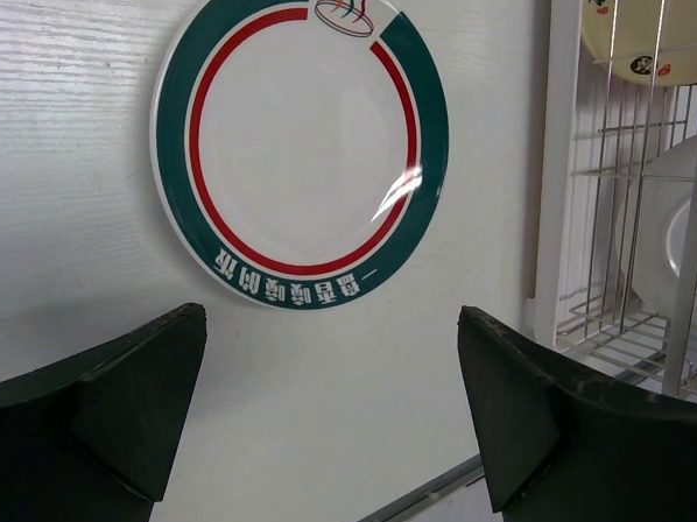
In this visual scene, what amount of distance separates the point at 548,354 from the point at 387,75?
244mm

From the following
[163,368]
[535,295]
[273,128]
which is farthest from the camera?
[535,295]

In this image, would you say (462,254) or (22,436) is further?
(462,254)

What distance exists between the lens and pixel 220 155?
24.7 centimetres

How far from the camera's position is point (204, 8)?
8.48 inches

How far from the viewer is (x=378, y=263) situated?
0.317 meters

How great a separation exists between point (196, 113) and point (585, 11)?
1.043ft

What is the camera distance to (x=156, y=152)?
220 mm

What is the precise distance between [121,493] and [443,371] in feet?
1.147

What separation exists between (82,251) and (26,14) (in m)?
0.111

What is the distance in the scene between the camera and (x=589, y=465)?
0.220 feet

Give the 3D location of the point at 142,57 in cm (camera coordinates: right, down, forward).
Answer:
(-10.5, -10.4, 23.2)

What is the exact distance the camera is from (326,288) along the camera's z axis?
297 mm

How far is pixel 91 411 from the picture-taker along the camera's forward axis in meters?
0.085

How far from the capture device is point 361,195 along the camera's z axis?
0.307m

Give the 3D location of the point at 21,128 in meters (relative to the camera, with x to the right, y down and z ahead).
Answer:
(-0.153, -0.062, 0.211)

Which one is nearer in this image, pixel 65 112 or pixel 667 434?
pixel 667 434

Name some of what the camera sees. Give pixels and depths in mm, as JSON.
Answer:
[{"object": "ringed plate", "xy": [302, 131], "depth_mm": 273}, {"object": "counter", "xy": [75, 270], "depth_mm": 235}]
